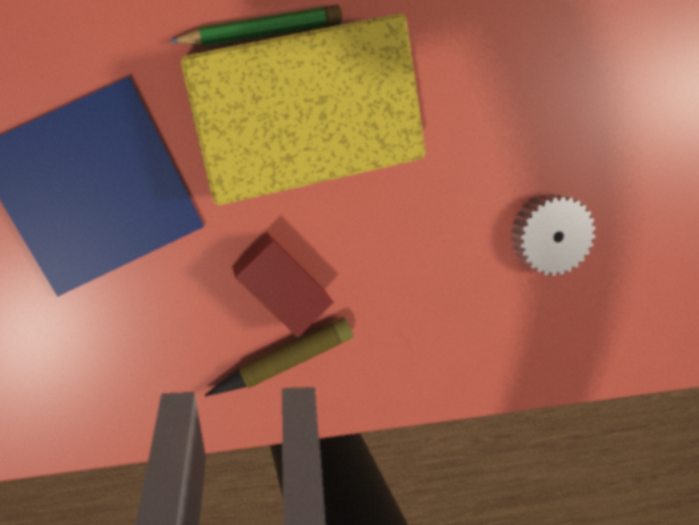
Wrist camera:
<question>Lateral offset, tool tip to the marker seen at (286,356)?</question>
<answer>Approximately 10 mm right.</answer>
<question>In a straight line, how far is the block seen at (281,285) from the fingertips?</question>
<answer>Distance is 224 mm.</answer>
<question>Is the tile seen at (89,187) leftwards compared to the claw?</question>
<answer>yes</answer>
<question>Okay so which is closer to the fingers, the gear or the pencil seen at (262,25)?</question>
<answer>That would be the pencil.</answer>
<question>Okay so which is closer to the fingers, the sponge seen at (305,107) or the spot at pixel (691,101)?</question>
<answer>The sponge seen at (305,107) — that one's closer.</answer>
<question>Is the gripper going to be short of the tile seen at (89,187) even after moving 90 mm in the direction it points?</question>
<answer>yes</answer>
